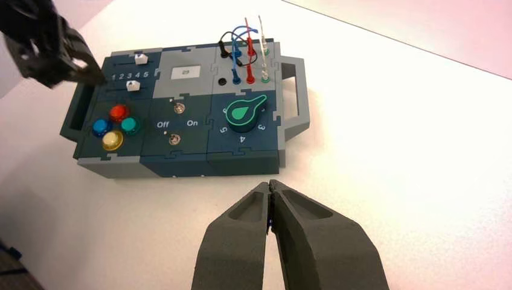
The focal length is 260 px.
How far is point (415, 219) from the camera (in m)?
0.373
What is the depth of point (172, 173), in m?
0.406
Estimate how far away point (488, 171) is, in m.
0.388
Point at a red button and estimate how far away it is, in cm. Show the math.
Location: (119, 112)
Endpoints: (111, 119), (126, 106)
Size in the image = √((126 − 111)² + (119 − 106)²) = 20 px
Physical size ≈ 2.9 cm
Depth = focal length × physical size ÷ size in the image = 260 × 2.9 ÷ 20 = 37.7 cm
